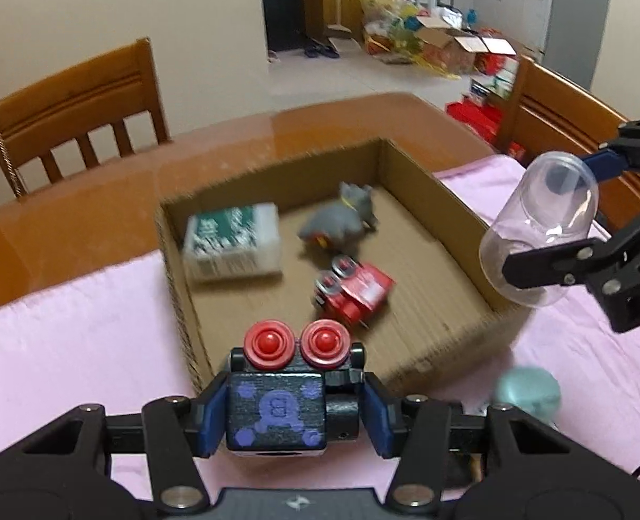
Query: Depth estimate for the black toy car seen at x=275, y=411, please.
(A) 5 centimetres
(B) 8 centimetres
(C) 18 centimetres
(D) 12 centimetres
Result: (D)
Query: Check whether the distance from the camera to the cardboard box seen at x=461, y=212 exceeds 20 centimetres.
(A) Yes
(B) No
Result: (A)
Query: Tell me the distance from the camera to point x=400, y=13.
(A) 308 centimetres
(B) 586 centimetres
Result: (A)
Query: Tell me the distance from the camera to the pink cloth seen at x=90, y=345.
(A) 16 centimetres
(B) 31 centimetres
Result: (B)
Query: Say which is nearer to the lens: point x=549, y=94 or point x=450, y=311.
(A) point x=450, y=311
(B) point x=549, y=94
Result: (A)
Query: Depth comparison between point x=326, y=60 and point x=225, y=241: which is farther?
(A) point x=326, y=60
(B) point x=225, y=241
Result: (A)
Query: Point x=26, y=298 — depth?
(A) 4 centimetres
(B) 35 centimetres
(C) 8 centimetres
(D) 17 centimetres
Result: (B)
